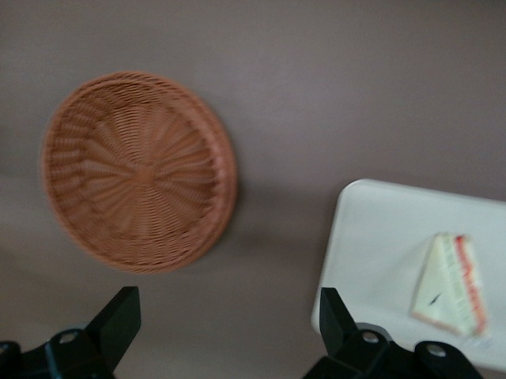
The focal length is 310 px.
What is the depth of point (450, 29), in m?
0.421
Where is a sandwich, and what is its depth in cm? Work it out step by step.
Position in the image: (452, 285)
Edge pixels: (445, 328), (470, 241)
Apparent span = sqrt((470 - 445)^2 + (328 - 241)^2) = 91 px
Real span: about 14.3 cm
Distance = focal length * real span / apparent span = 310 * 14.3 / 91 = 48.7 cm
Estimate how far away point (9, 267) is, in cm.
54.6
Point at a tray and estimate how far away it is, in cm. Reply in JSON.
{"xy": [379, 237], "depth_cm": 47.9}
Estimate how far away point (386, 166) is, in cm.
46.1
